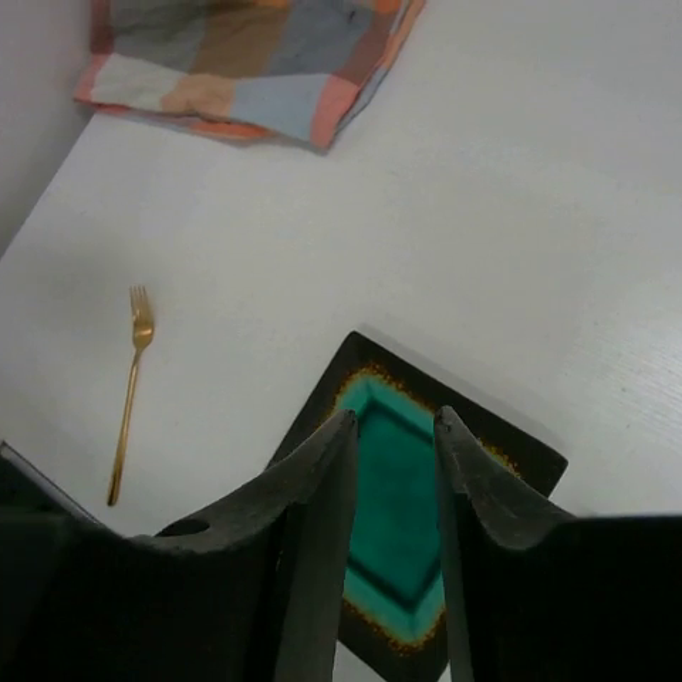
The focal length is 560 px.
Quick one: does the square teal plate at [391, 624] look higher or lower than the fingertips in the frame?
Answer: lower
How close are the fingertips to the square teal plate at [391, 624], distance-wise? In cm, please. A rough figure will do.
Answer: 33
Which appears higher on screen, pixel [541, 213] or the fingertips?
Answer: pixel [541, 213]
